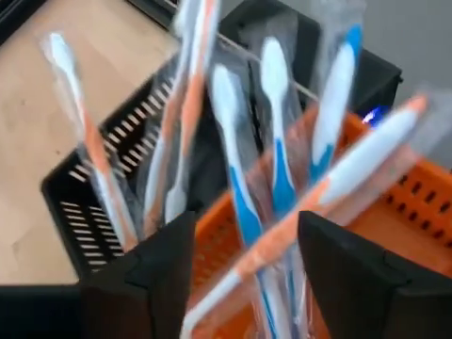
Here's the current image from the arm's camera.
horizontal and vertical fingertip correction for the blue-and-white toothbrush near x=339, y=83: Right 5.0 cm, up 4.4 cm
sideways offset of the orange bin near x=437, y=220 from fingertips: Right 9.9 cm
